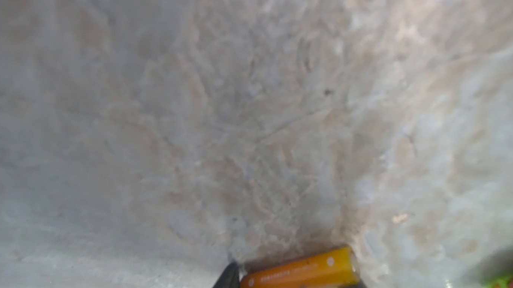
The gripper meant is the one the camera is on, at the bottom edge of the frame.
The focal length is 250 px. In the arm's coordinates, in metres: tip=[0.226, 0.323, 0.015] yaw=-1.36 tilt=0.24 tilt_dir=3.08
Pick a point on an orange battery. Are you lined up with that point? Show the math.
Orange battery: pixel (326, 271)
Where the gripper would land: (286, 279)
Error right in the image ≈ 0.013 m
Error up in the image ≈ 0.017 m
Image right, in the arm's axes = (cos(yaw), sin(yaw)) = (cos(-1.36), sin(-1.36)) = (0.209, -0.978)
Image up, in the arm's axes = (-sin(yaw), cos(yaw)) = (0.978, 0.209)
Move = error right × image right + error up × image up = 0.013 × (0.209, -0.978) + 0.017 × (0.978, 0.209) = (0.019, -0.009) m
Target = tip + move = (0.226, 0.323) + (0.019, -0.009) = (0.245, 0.314) m
Length of the move = √(0.019² + (-0.009)²) = 0.021 m
Lined up (within 0.02 m)? 0.021 ≥ 0.02, so no
